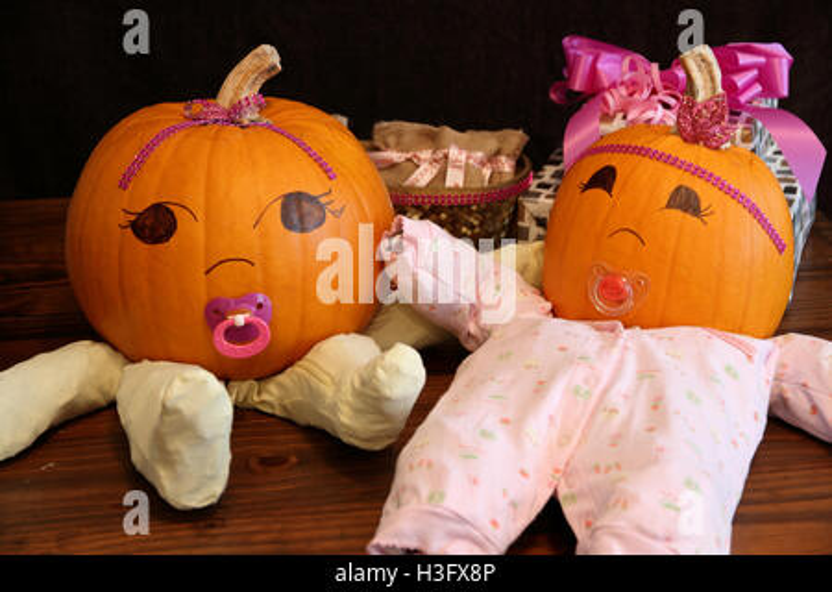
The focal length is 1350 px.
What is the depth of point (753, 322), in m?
1.174
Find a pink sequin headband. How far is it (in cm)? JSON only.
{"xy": [219, 119], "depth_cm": 118.4}
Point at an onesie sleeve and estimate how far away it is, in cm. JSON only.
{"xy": [455, 282], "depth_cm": 122.2}
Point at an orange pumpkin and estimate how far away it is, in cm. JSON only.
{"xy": [222, 232], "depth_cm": 111.8}
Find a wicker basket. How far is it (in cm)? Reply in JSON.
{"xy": [466, 206], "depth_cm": 136.9}
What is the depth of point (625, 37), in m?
1.568
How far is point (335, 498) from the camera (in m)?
1.092
